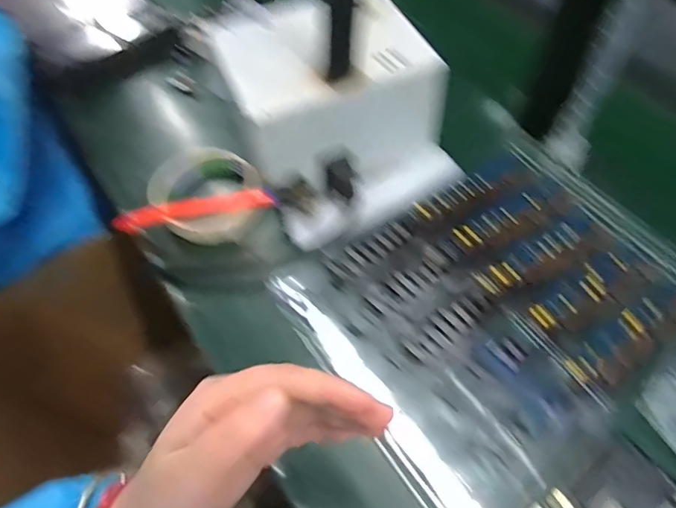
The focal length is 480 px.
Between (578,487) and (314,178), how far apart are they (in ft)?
0.944

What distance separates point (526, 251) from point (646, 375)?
118 millimetres

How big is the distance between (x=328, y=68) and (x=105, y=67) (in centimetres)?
30.6

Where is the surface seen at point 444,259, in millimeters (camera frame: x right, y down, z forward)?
(84, 4, 370)

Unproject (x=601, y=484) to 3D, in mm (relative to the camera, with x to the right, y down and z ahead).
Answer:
(154, 134, 272)

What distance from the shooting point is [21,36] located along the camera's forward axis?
0.466 metres

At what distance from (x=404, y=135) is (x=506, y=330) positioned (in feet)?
0.574

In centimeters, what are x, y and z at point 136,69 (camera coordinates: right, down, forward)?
(-22.2, -20.4, 54.1)

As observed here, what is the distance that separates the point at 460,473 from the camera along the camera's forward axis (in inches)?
11.71

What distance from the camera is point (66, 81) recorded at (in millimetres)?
507

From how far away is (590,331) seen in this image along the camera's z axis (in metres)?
0.342

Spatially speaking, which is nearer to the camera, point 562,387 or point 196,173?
point 562,387

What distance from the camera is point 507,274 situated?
1.190 feet

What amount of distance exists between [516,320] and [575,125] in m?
0.175

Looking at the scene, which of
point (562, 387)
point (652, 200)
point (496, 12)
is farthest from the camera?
point (652, 200)

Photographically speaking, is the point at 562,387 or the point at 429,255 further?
the point at 429,255

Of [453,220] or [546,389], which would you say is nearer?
[546,389]

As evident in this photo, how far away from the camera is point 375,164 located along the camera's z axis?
1.332ft

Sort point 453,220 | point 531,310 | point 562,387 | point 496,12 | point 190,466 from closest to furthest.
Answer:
point 190,466 < point 562,387 < point 531,310 < point 453,220 < point 496,12

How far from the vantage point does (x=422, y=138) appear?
398mm

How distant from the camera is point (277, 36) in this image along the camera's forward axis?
14.91 inches

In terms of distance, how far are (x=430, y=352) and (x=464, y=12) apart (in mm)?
460

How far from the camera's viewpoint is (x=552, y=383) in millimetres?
321
